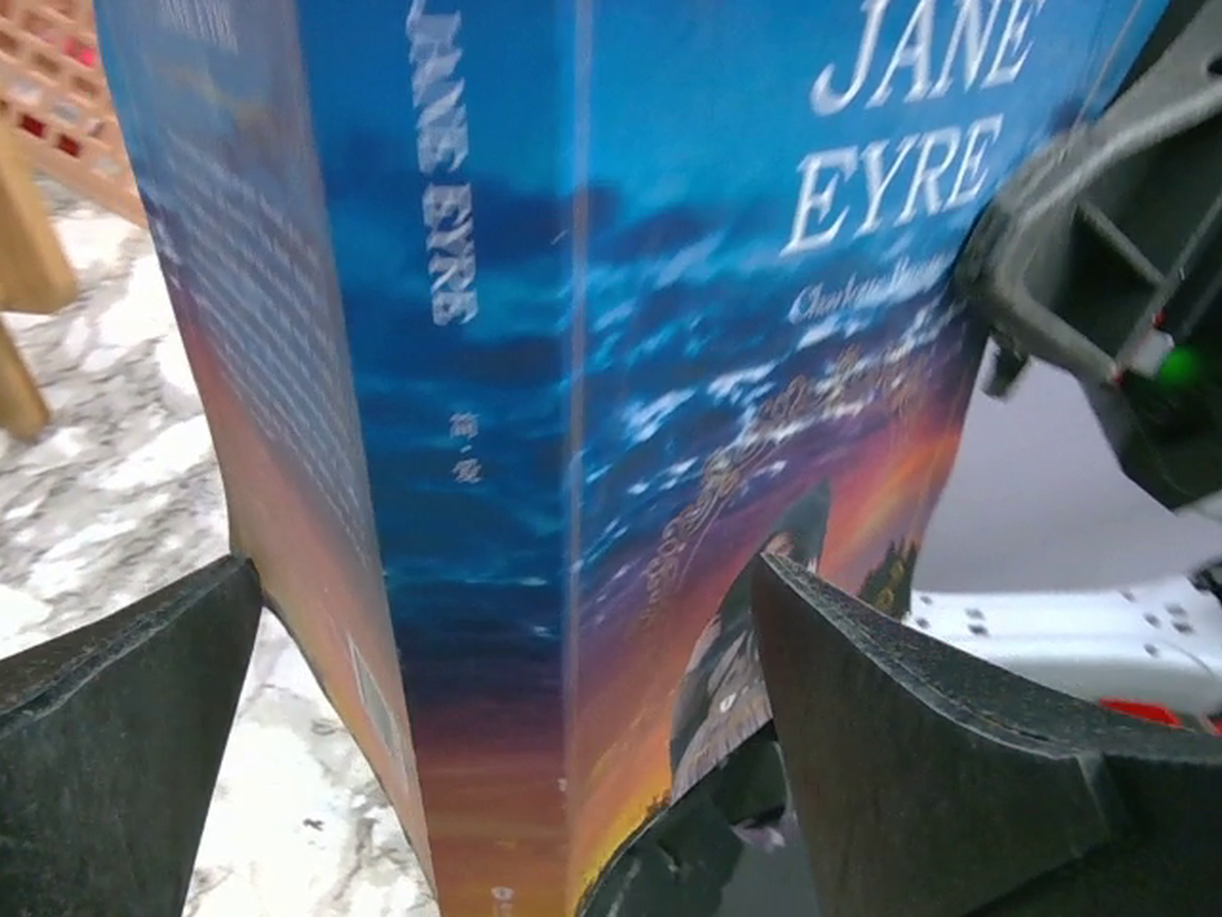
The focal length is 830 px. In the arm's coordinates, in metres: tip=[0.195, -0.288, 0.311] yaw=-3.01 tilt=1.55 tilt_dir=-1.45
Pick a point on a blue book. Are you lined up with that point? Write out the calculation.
Blue book: at (667, 348)
Spot straight below the gripper: (502, 572)
Error right in the image ≈ -0.015 m (as if seen from straight overhead; perspective puts the point's pixel right of the landing spot)
Error up in the image ≈ -0.003 m
Image right, in the arm's axes = (cos(yaw), sin(yaw)) = (cos(-3.01), sin(-3.01)) = (-0.991, -0.131)
Image up, in the arm's axes = (-sin(yaw), cos(yaw)) = (0.131, -0.991)
Move = error right × image right + error up × image up = -0.015 × (-0.991, -0.131) + (-0.003) × (0.131, -0.991) = (0.014, 0.005) m
Goal = tip + move = (0.195, -0.288) + (0.014, 0.005) = (0.209, -0.283) m
Distance to move = √(0.014² + 0.005²) = 0.015 m
Lined up (within 0.02 m)? 0.015 < 0.02, so yes
